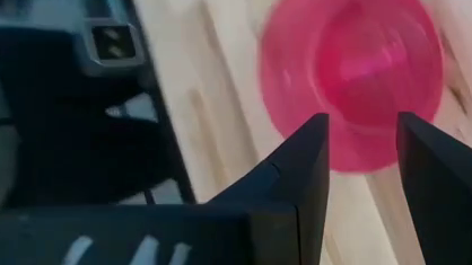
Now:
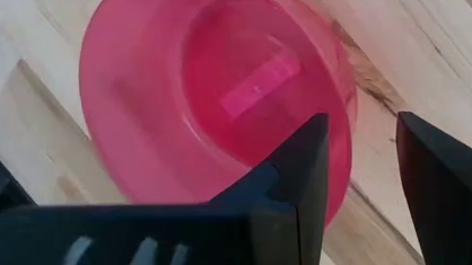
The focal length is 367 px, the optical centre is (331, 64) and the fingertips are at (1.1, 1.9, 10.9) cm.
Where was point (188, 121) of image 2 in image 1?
[311, 74]
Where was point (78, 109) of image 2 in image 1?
[231, 48]
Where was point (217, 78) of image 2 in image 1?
[345, 50]
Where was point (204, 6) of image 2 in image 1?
out of view
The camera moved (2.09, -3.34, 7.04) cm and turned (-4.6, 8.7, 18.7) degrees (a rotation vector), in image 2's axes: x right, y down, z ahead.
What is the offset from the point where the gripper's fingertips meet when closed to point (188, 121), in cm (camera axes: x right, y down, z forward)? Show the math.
Same point in image 1: (311, 74)
Lens distortion: small
With the camera's turn undone = (311, 74) rotated by (4.6, -8.7, -18.7) degrees = (255, 60)
Disparity in x = 255 - 188 = 67 px
Pixels from centre = 255 - 331 = -76 px
Depth = (focal length * move right - pixels from centre * move ahead) / disparity = (367 * 2.09 - (-76) * 7.04) / 67 = (767.03 - (-535.04)) / 67 = 1302.07 / 67 = 19.4 cm
Right of the camera = (x - centre x) * depth / focal length = (188 - 331) * 19.4 / 367 = -7.6 cm
Down from the camera = (y - centre y) * depth / focal length = (121 - 64) * 19.4 / 367 = 3.0 cm
Offset = (right, down, depth) - fingertips = (-7.6, 3.0, 19.4) - (1.1, 1.9, 10.9) = (-8.7, 1.1, 8.5) cm
Would the fingertips close on that exact spot? no
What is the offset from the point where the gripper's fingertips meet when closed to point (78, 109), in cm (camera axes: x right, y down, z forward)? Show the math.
Same point in image 1: (231, 48)
Lens distortion: small
With the camera's turn undone = (231, 48) rotated by (4.6, -8.7, -18.7) degrees = (164, 61)
Disparity in x = 164 - 78 = 86 px
Pixels from centre = 164 - 331 = -167 px
Depth = (focal length * move right - pixels from centre * move ahead) / disparity = (367 * 2.09 - (-167) * 7.04) / 86 = (767.03 - (-1175.68)) / 86 = 1942.71 / 86 = 22.6 cm
Right of the camera ~ -15.7 cm
Down from the camera ~ 2.8 cm
Offset = (right, down, depth) - fingertips = (-15.7, 2.8, 22.6) - (1.1, 1.9, 10.9) = (-16.8, 0.9, 11.7) cm
Would the fingertips close on that exact spot? no
